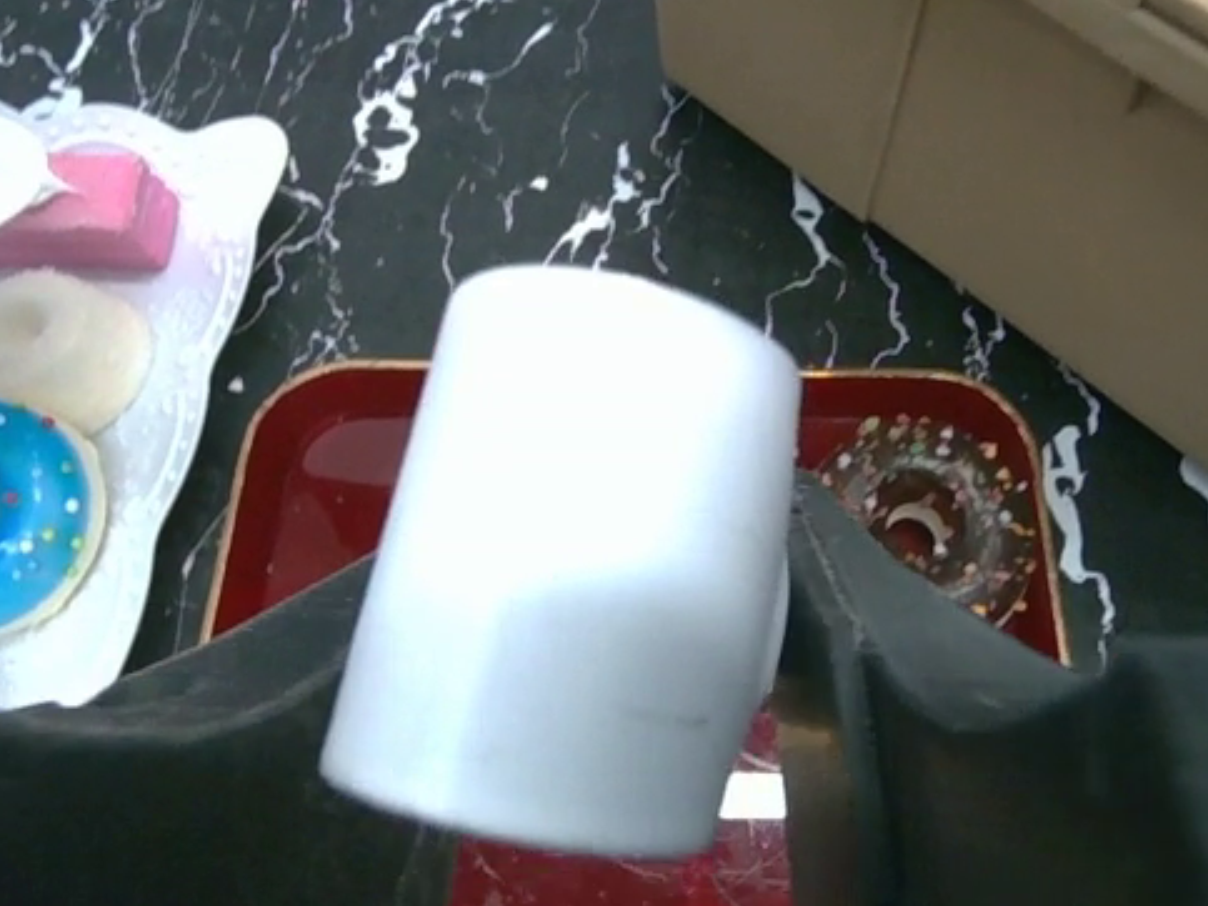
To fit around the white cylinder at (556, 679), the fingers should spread 3.6 centimetres.
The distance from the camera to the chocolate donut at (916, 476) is 31.4 centimetres.
